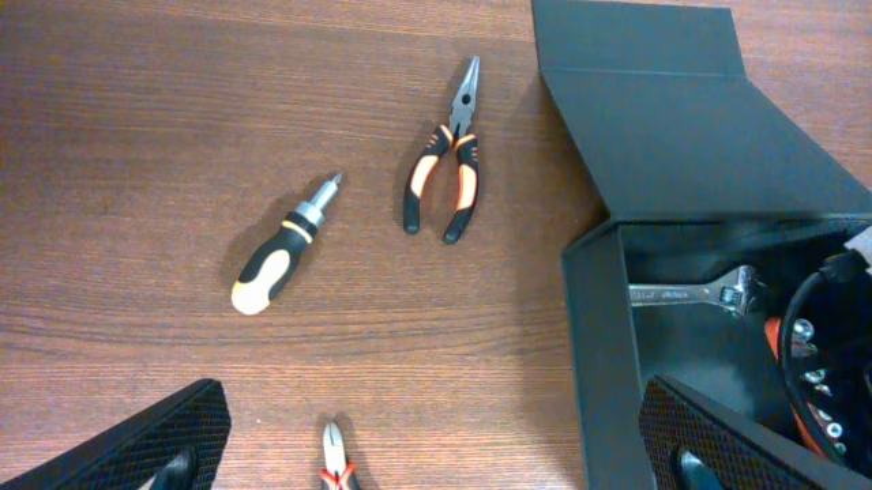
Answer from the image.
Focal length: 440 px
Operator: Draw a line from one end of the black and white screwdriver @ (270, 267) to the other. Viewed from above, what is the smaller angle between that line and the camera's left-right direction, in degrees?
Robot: 61 degrees
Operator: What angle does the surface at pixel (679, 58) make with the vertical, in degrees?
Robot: 90 degrees
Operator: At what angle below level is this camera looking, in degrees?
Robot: 74 degrees
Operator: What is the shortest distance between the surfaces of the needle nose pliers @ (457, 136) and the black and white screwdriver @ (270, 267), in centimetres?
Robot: 4.6 cm
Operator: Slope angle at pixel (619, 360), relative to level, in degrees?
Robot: 87 degrees
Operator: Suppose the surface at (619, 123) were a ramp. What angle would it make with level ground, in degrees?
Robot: 27 degrees
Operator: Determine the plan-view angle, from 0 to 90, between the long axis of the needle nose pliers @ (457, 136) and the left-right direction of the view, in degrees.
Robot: 73 degrees
